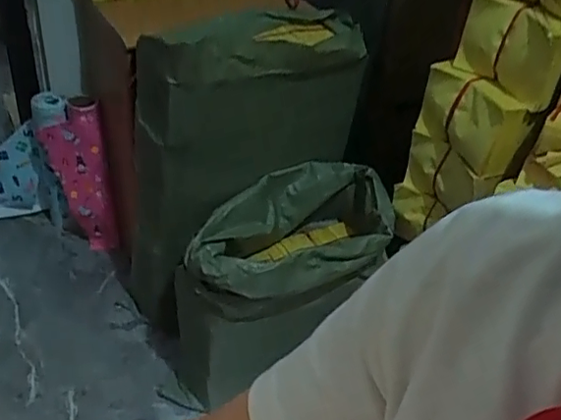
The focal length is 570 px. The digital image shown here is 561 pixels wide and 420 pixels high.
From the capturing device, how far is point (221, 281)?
121.1 centimetres

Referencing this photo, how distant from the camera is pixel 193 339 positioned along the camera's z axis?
147.4cm

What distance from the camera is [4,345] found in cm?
161.3

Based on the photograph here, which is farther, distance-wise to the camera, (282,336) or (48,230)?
(48,230)

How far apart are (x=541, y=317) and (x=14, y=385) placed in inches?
63.90

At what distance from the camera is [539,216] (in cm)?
22.6

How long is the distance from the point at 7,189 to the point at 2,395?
2.630 ft

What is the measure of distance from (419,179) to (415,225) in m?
0.128

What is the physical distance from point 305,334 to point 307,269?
20.2 cm

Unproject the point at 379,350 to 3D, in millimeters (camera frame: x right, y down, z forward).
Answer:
(42, 60, 243)

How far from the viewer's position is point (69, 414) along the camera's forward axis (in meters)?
1.504

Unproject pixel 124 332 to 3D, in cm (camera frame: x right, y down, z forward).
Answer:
(-46.8, 36.7, 172.1)

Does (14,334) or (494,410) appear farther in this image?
(14,334)

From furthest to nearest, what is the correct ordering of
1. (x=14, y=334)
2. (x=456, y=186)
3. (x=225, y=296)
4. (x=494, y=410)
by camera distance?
1. (x=14, y=334)
2. (x=456, y=186)
3. (x=225, y=296)
4. (x=494, y=410)

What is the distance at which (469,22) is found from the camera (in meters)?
1.223

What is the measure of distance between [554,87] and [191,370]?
1127 mm

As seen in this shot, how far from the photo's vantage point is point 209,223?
1.354m

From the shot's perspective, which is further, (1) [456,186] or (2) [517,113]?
(1) [456,186]

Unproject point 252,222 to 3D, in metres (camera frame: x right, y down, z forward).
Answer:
(-0.071, 0.031, 1.428)

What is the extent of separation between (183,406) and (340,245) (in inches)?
25.57

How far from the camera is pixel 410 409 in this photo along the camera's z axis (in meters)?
0.221

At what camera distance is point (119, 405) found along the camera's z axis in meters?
1.544

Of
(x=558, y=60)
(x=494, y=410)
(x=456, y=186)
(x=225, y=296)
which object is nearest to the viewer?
(x=494, y=410)
